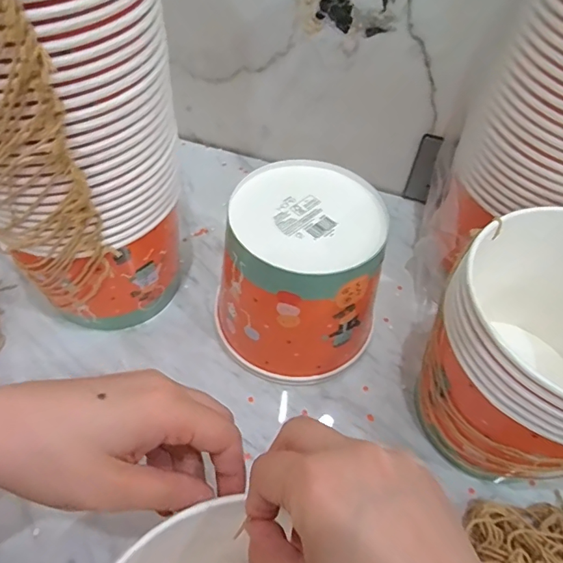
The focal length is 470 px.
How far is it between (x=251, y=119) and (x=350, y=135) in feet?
0.428

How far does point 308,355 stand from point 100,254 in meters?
0.190

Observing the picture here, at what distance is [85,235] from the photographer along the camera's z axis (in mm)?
333

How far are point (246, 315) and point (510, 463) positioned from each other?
0.230 metres

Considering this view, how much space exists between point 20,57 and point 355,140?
412mm

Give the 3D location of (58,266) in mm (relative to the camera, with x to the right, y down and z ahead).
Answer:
(-171, -12, 360)

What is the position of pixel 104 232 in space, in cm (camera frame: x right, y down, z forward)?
(-12.9, -3.6, 34.2)

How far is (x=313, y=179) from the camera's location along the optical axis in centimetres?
41.5

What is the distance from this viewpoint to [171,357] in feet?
1.471

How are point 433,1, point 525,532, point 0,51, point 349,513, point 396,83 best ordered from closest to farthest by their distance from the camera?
1. point 349,513
2. point 0,51
3. point 525,532
4. point 433,1
5. point 396,83

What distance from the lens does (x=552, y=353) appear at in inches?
16.52

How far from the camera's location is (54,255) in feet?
1.129

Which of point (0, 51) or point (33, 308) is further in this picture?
point (33, 308)

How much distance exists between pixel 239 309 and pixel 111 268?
10.8 cm

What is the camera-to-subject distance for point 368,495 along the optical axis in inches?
6.94

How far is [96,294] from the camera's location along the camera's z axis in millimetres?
404

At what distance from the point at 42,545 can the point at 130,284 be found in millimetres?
209

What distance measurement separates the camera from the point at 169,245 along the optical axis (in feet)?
1.389

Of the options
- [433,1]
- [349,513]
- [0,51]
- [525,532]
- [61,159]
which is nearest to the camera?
[349,513]

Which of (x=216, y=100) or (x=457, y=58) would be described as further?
(x=216, y=100)

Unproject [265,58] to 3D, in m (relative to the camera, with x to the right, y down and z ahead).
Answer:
(-0.018, -0.252, 0.530)

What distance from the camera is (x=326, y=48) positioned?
1.649ft

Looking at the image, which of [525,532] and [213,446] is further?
[525,532]
